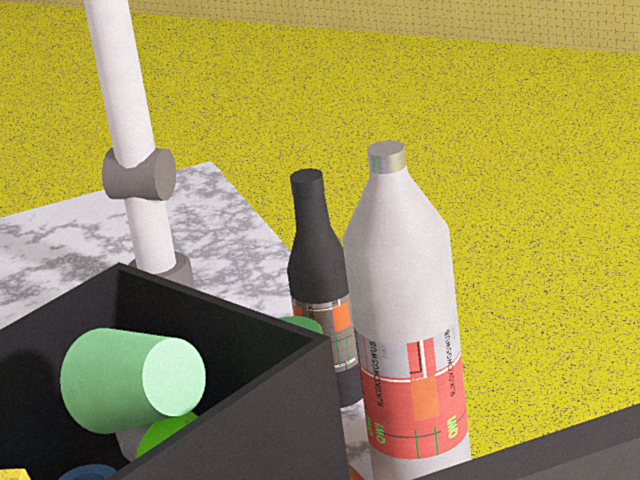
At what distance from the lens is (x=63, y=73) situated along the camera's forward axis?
4.655 metres

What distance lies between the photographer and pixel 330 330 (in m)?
1.531

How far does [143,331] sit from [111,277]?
0.060 m

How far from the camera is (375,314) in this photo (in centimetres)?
135.5

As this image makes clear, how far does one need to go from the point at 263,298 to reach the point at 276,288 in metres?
0.023

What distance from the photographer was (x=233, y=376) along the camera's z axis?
144.9 centimetres

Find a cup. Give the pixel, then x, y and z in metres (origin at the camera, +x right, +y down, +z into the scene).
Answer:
(129, 379), at (-0.149, 0.109, 1.296)

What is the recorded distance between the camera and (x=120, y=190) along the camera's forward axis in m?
1.738

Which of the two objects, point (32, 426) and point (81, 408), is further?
point (32, 426)

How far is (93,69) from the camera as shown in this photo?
15.271ft

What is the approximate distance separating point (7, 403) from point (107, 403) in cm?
16.0

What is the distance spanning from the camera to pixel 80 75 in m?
4.625

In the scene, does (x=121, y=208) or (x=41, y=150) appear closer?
(x=121, y=208)

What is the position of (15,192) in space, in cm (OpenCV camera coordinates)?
(-72.8, -11.4, 397.2)

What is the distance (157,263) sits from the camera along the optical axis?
1779mm

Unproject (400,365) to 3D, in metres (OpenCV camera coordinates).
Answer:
(0.066, 0.103, 1.370)

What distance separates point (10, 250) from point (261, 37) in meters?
2.830

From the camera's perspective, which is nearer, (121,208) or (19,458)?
(19,458)
